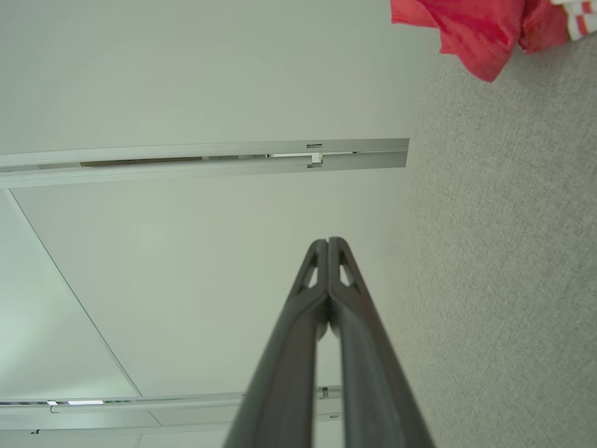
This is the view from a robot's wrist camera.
1. Any idea how far pixel [153, 43] is from the garment near [473, 31], in cm? Return JSON.
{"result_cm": 65.8}
2. How much farther into the scene does pixel [111, 38] lie than the garment near [473, 31], in cm? Return JSON.
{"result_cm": 47.2}
3. what is distance between pixel [142, 198] and pixel [535, 66]
Give it in cm. Return JSON.
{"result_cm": 84.2}
4. Between pixel [153, 43] and pixel [142, 198], which is at greater depth? Return JSON.
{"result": "pixel [142, 198]"}
5. does pixel [360, 177] sit closer to the lens than pixel [22, 361] does
Return JSON.
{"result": true}
6. Compare the depth of pixel [95, 15] and pixel [535, 66]. Which is farther? Return JSON.
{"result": "pixel [95, 15]"}
